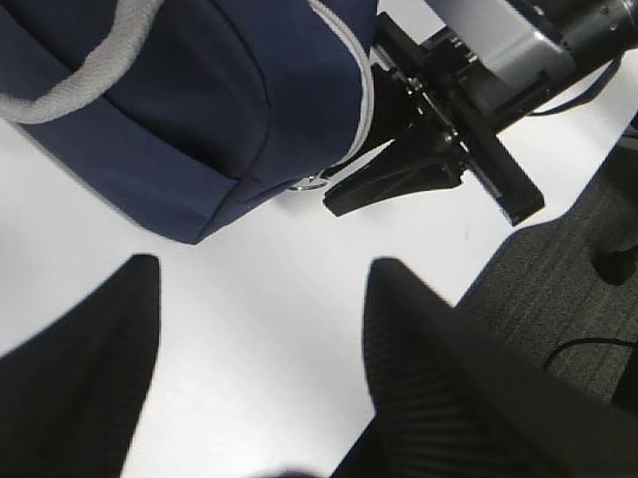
what depth is the bag at column 180, row 53 at
[A] 13.2 centimetres
[B] 19.9 centimetres
B
what's the side-to-side gap from the fingers to the bag at column 180, row 53
[A] right 2.9 centimetres
[B] left 2.9 centimetres
B
